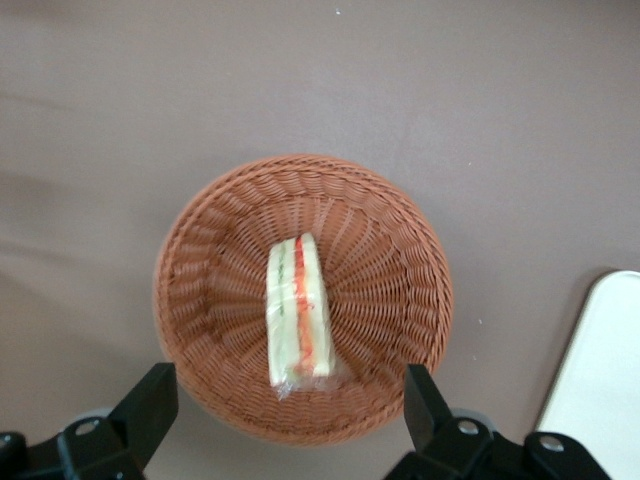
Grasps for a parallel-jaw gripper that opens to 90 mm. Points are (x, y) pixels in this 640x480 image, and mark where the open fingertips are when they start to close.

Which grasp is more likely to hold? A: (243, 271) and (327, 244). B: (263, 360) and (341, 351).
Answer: B

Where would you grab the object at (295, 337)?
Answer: [[253, 350], [345, 336]]

